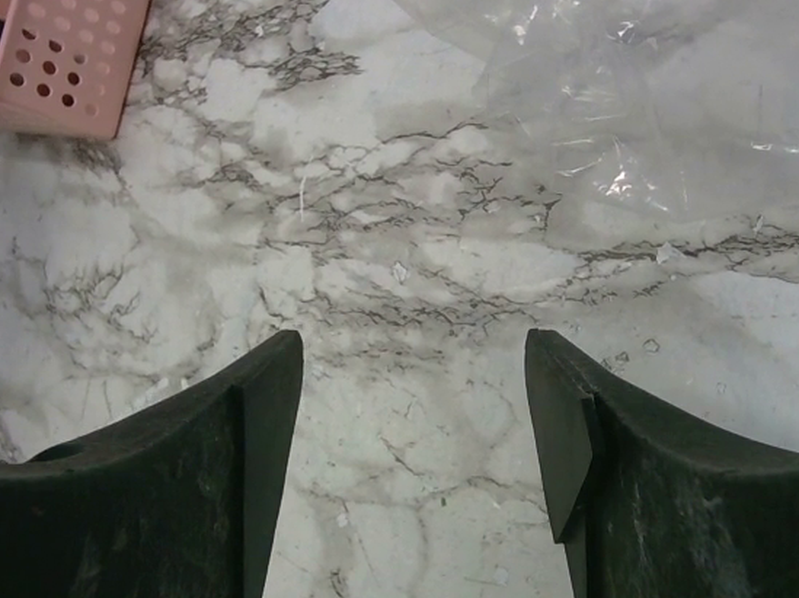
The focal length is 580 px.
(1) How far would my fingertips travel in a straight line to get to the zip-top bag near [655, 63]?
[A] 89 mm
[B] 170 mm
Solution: [B] 170 mm
